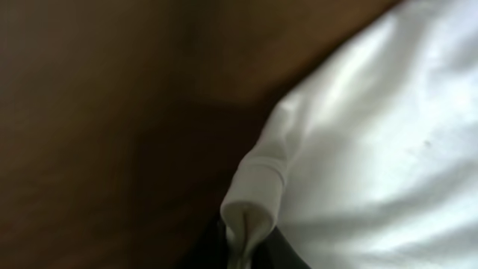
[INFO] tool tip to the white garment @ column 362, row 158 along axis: 2.2 cm
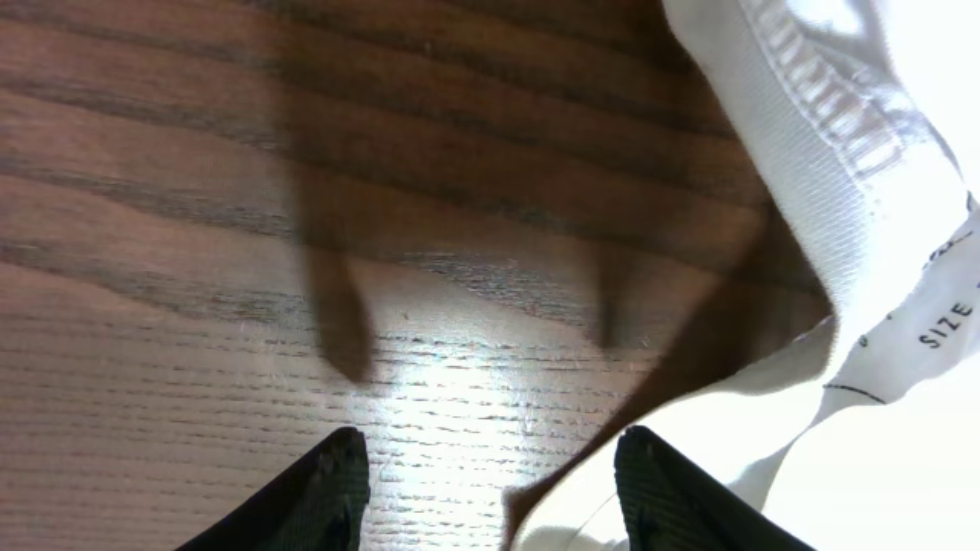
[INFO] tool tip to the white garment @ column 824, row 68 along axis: 1.9 cm
